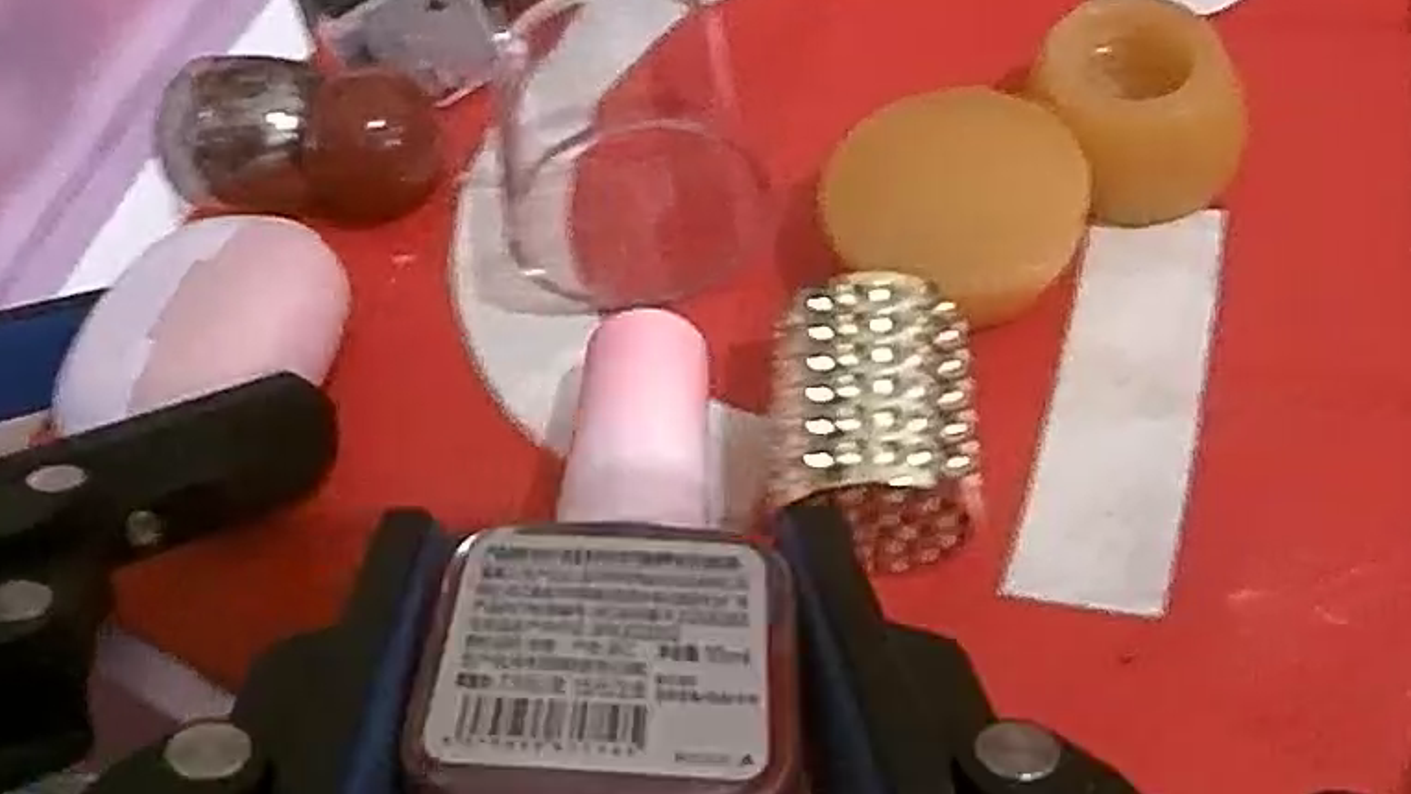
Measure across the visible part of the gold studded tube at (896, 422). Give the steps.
Real size ≈ 2.5 cm
Endpoints: (774, 422), (977, 422)
Apparent size = 977 - 774 = 203 px
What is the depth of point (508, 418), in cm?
17.2
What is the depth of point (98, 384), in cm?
16.4
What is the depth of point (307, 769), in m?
0.077
